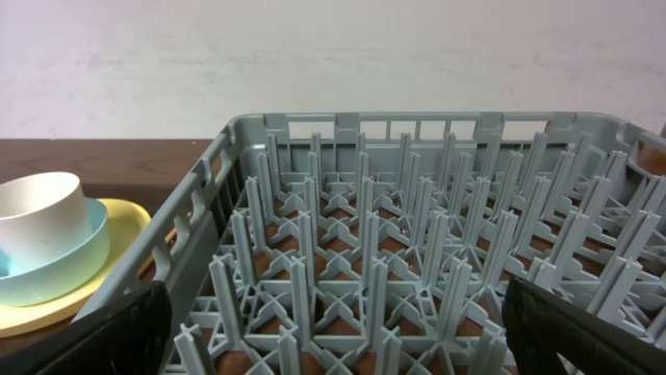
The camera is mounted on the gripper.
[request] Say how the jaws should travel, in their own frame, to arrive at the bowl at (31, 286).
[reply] Left: 24.9 centimetres / down: 12.1 centimetres / forward: 14.5 centimetres
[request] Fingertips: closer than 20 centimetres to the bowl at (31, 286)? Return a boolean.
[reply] False
